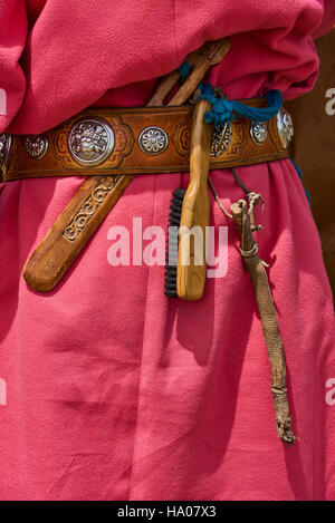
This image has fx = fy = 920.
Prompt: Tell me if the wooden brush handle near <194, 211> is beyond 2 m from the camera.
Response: nope

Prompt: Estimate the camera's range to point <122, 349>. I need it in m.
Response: 0.953 m

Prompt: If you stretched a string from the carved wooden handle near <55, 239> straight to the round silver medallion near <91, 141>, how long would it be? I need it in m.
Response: 0.108 m

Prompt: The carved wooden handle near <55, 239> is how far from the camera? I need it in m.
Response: 0.952 m

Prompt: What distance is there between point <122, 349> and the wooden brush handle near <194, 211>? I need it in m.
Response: 0.163 m

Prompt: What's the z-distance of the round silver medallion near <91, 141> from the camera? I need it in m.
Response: 0.947 m

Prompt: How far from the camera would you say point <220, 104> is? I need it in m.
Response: 0.940 m

